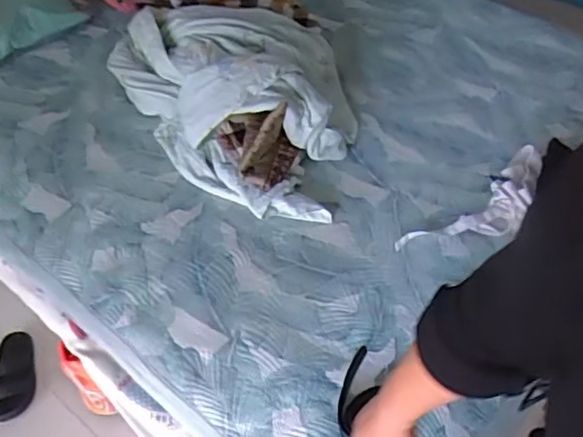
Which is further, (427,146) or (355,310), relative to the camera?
(427,146)

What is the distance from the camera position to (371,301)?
1272 millimetres

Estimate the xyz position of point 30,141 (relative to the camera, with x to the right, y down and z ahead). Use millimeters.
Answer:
(-695, -208, 1593)

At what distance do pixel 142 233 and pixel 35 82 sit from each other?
0.695 meters

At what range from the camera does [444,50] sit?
190.5 cm

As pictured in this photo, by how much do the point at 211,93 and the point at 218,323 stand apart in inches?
21.28

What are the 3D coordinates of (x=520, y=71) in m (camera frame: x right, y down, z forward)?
(0.714, -0.458, 1.824)

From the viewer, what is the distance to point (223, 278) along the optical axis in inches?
52.13

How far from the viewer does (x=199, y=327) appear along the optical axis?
4.048ft

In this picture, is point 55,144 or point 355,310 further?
point 55,144

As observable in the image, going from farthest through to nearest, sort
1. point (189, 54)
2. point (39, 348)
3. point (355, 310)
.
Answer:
point (39, 348) → point (189, 54) → point (355, 310)

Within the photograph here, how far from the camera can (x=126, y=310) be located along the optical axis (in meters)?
1.273

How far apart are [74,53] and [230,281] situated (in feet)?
3.312

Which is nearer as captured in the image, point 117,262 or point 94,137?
point 117,262

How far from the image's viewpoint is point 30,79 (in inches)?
69.67

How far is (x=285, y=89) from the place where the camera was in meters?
1.461

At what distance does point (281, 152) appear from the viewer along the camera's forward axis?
4.948 feet

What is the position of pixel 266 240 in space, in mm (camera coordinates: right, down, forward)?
(-58, 50, 1410)

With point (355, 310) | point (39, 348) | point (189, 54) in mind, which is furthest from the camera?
point (39, 348)

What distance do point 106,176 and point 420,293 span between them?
851 mm

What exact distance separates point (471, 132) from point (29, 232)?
1.181 meters

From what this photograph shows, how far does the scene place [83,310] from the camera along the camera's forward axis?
1.294 meters

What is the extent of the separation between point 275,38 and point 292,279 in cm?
67.0
